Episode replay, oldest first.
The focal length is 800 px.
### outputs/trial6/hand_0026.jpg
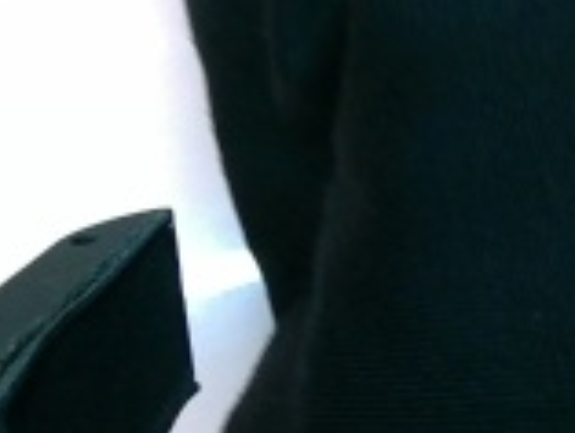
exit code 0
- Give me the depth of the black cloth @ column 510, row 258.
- 65 mm
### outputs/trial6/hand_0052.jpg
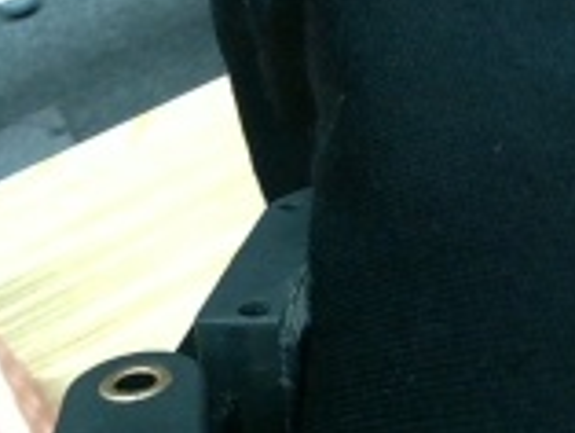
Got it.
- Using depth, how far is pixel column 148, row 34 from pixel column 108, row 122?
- 222 mm
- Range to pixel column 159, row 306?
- 348 mm
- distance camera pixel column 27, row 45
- 1599 mm
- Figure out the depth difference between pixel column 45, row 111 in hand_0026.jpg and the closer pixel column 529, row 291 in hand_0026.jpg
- 104 mm
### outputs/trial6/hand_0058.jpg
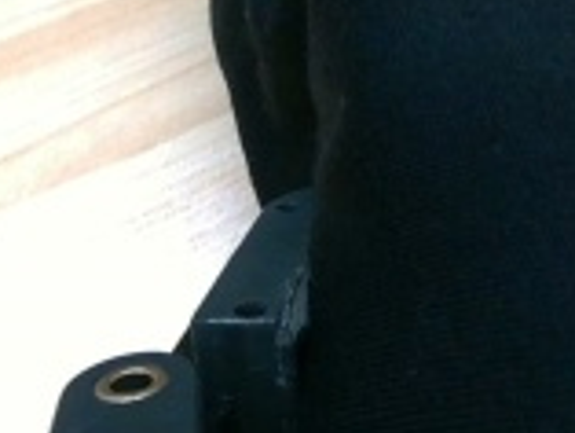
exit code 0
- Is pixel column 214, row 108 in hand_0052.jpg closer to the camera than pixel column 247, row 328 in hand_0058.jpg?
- no
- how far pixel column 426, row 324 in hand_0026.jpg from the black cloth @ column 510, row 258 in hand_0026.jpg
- 9 mm
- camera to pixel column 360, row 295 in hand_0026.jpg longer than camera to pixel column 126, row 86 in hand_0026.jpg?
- no
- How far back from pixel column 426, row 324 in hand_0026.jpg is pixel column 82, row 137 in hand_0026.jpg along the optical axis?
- 96 mm
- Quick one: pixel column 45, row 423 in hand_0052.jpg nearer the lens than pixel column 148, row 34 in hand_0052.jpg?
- yes
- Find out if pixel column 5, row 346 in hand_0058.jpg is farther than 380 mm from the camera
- no
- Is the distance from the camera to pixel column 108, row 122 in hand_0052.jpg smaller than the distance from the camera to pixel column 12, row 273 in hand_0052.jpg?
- no
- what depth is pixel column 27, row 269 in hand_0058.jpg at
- 178 mm
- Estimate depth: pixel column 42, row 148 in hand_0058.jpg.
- 194 mm
